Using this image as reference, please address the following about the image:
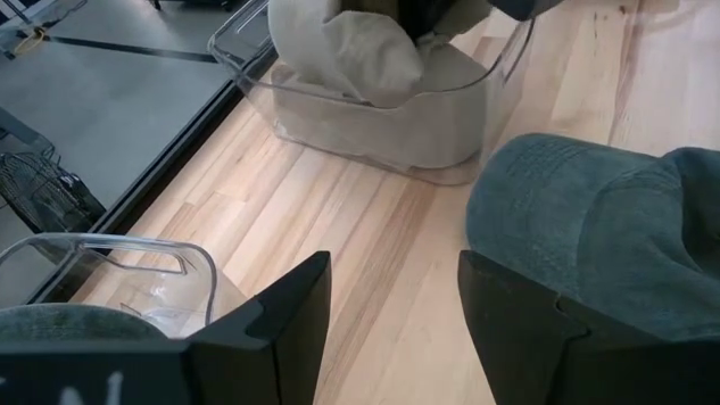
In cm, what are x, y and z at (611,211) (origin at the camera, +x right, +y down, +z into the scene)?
(13.9, 0.5, 20.0)

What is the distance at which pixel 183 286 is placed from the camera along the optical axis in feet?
0.99

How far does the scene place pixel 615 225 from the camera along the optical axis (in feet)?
0.64

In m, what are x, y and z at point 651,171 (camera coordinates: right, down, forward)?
(0.158, -0.017, 0.196)

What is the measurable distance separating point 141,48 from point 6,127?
1.05 meters

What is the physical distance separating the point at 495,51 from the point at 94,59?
3.40 meters

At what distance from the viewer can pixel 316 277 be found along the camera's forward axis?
8.7 centimetres

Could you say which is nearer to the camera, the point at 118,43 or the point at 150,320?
the point at 150,320

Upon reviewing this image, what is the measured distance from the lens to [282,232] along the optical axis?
31.2 centimetres

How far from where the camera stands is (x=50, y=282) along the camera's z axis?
333 mm

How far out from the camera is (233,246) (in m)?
0.32

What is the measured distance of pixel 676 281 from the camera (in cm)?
16.9

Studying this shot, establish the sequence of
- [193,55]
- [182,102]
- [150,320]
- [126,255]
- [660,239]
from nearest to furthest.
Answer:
[660,239]
[150,320]
[126,255]
[182,102]
[193,55]

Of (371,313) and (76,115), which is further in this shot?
(76,115)

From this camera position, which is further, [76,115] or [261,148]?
[76,115]

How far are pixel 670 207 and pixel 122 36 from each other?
3701mm

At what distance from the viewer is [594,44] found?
0.35 m

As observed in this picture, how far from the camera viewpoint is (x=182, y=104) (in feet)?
7.18

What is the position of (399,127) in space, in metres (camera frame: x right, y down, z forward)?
(0.032, -0.059, 0.293)

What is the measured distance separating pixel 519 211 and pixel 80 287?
37.1 centimetres

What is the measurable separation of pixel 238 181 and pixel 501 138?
247 mm

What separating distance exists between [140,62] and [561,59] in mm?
2997

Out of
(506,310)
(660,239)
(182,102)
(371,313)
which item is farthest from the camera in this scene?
(182,102)
